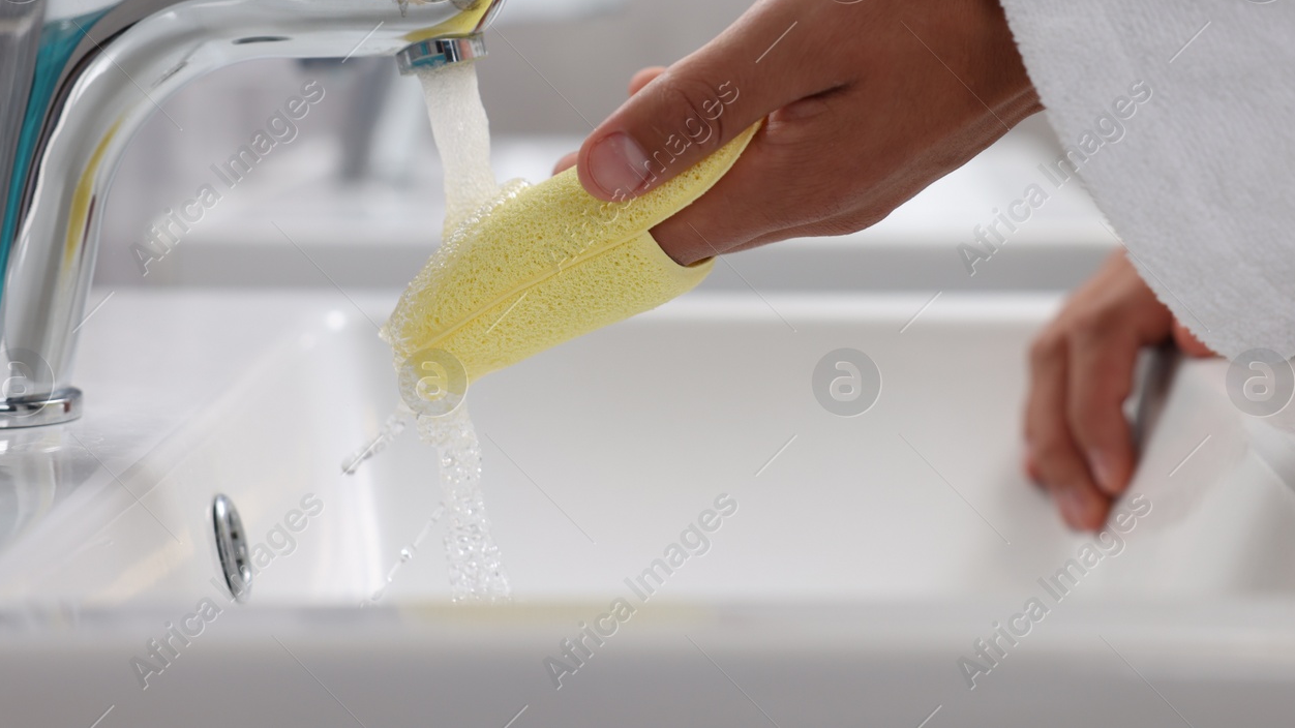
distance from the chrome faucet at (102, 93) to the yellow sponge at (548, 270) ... 4.3 inches
